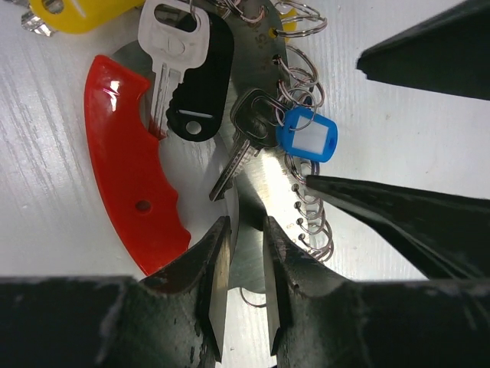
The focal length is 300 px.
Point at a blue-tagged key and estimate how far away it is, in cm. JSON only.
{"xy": [314, 143], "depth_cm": 13.8}
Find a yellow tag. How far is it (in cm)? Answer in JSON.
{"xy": [80, 15], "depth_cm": 9.6}
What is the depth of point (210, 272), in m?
0.08
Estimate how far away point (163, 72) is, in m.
0.11
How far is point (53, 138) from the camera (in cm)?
10.9
